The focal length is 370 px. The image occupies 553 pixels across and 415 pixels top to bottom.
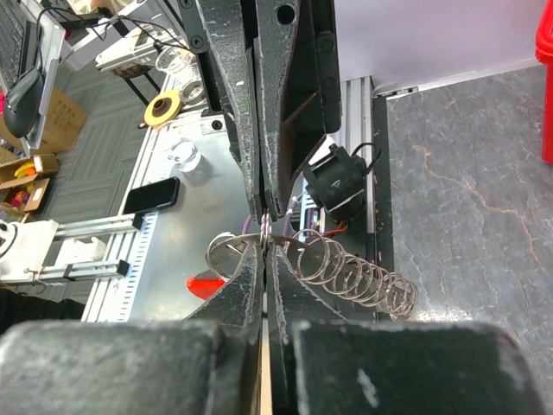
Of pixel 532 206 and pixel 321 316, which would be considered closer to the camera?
pixel 321 316

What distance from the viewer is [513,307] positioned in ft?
1.56

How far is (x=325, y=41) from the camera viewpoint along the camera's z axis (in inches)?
7.00

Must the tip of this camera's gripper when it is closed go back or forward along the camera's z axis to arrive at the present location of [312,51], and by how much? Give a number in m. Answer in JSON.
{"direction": "forward", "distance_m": 0.024}

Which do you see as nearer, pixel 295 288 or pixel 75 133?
pixel 295 288

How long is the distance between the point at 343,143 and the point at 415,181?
6.47 inches

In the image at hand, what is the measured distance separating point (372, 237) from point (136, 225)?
0.51m

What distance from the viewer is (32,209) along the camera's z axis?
2.45 meters

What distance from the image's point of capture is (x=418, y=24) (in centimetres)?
66.3

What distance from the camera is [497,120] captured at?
2.020 feet

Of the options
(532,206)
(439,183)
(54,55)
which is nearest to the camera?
(54,55)

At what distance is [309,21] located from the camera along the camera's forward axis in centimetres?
16.7

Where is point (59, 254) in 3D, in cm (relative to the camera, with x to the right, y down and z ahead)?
(-52.7, 11.4, 88.8)

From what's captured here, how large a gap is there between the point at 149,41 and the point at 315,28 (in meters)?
1.23

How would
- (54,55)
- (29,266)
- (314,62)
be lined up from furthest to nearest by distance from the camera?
1. (29,266)
2. (54,55)
3. (314,62)

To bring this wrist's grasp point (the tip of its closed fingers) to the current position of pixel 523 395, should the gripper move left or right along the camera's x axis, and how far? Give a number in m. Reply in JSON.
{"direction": "right", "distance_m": 0.025}

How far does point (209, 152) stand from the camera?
0.86 metres

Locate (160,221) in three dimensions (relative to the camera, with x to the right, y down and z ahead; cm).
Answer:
(-25.4, 3.1, 81.0)

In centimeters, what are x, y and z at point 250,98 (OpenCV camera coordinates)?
(-1.0, -4.3, 14.6)

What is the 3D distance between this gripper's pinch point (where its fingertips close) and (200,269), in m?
0.58

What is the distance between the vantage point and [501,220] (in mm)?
537

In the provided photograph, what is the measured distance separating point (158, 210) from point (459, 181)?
60.2cm

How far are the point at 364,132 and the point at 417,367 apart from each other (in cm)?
71.7

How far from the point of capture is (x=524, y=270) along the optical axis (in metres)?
0.49

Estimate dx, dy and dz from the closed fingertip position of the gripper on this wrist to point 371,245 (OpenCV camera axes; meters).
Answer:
(0.154, 0.043, 0.443)

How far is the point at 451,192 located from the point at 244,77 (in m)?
0.53

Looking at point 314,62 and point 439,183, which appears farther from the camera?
point 439,183
